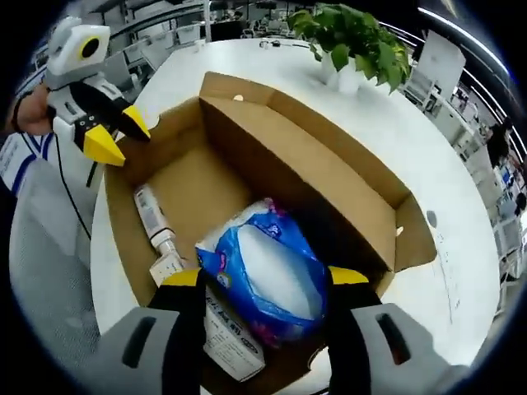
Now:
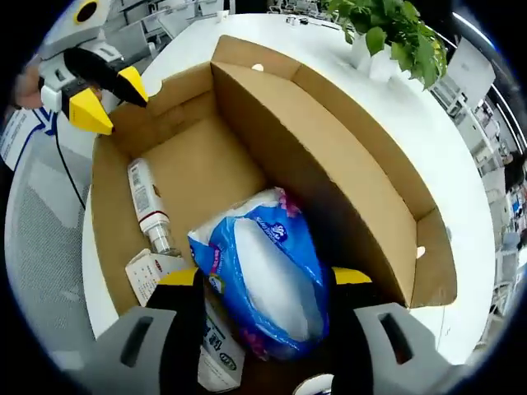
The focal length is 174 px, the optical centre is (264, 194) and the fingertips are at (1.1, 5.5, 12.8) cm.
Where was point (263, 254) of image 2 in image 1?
[262, 247]
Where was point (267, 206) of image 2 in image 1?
[261, 214]
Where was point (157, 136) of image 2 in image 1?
[157, 163]
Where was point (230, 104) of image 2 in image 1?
[218, 132]
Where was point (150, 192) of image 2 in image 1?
[157, 213]
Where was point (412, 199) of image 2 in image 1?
[388, 193]
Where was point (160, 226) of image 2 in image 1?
[170, 240]
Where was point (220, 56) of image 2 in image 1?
[206, 91]
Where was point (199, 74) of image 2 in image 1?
[190, 108]
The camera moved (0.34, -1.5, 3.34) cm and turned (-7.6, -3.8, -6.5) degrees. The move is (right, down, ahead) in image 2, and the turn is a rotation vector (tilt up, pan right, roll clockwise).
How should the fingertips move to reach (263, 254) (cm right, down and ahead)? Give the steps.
Match in image 1: (262, 247)
Lens distortion: small
With the camera's turn undone = (262, 247) rotated by (7.6, 3.8, 6.5) degrees = (269, 223)
Parallax in y = 223 − 254 = -31 px
Pixels from centre = 223 − 194 = 29 px
Depth = (focal length × move down − pixels from centre × move ahead) ÷ parallax = (174 × (-1.5) − 29 × 3.34) ÷ (-31) = (-261 − 96.86) ÷ (-31) = -357.86 ÷ (-31) = 11.5 cm
Right of the camera = (x − centre x) × depth ÷ focal length = (263 − 264) × 11.5 ÷ 174 = -0.1 cm
Down from the camera = (y − centre y) × depth ÷ focal length = (254 − 194) × 11.5 ÷ 174 = 4.0 cm
From the fingertips = (right, down, depth) − fingertips = (-0.1, 4.0, 11.5) − (1.1, 5.5, 12.8) = (-1.2, -1.5, -1.3) cm
Would closing now pinch that exact spot? maybe
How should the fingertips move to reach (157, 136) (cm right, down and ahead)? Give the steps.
Match in image 1: (157, 163)
Lens distortion: too large to triangulate
Depth by eye ≈ 19.2 cm
Right of the camera ≈ -14.3 cm
Down from the camera ≈ -7.8 cm
From the fingertips = (right, down, depth) − fingertips = (-14.3, -7.8, 19.2) − (1.1, 5.5, 12.8) = (-15.4, -13.3, 6.4) cm
Would closing now pinch that exact spot? no
